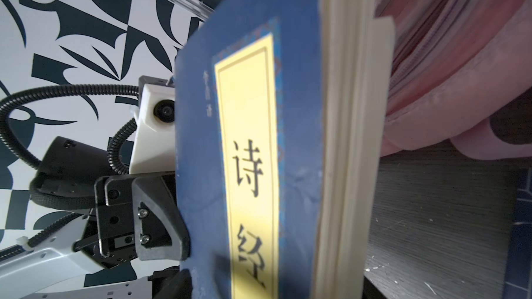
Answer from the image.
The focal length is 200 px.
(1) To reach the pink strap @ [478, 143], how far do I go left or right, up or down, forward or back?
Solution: 14.8 centimeters to the right, then 3.8 centimeters up, then 6.6 centimeters forward
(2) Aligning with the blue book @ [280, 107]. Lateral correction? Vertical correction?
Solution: 0.3 centimeters to the right, then 7.8 centimeters up
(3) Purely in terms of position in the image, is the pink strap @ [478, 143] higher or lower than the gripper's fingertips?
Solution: Higher
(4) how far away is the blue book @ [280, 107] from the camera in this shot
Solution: Approx. 4.9 centimeters
